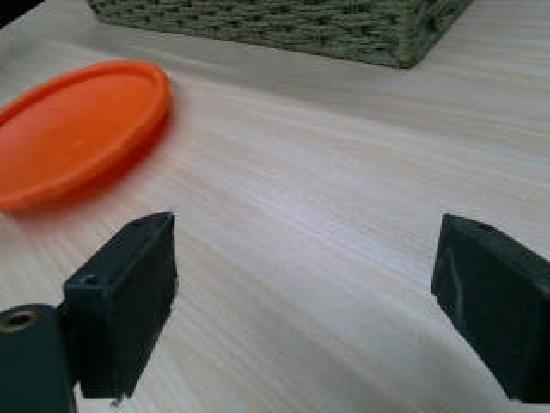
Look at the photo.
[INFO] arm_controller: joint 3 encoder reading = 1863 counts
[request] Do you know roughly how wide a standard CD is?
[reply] A standard CD is about 12 centimetres across.
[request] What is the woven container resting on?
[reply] The woven container is resting on a pale surface with a wood-grain pattern.
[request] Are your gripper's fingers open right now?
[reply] Yes, the two fingers are apart with nothing between them.
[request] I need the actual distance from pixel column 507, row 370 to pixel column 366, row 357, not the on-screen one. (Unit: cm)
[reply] approximately 5.4 cm
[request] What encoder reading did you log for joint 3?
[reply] 1863 counts
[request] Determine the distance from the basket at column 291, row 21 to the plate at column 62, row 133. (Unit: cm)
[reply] approximately 17.7 cm
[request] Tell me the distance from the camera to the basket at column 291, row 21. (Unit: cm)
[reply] approximately 23.2 cm
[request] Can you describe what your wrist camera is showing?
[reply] I can see a light wood-grain surface with a round orange disc on the left and part of a green woven basket at the top. My two dark gripper fingers are in the lower part of the view, one on each side.
